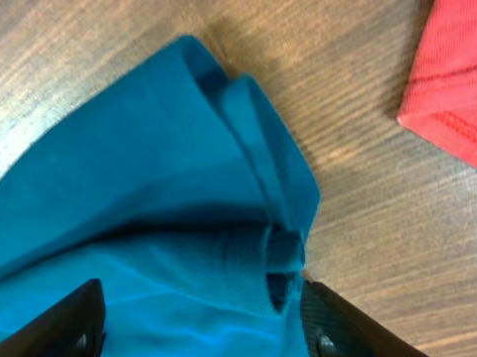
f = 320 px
Projected onto the approach axis, the distance from the fingertips to the blue fabric located at (156,199) comes to 8.5 centimeters.
To center on the blue fabric located at (156,199), the arm must translate left.
